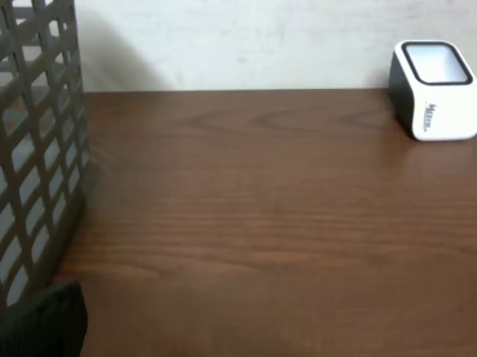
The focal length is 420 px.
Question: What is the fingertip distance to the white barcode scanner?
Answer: Approx. 0.427 metres

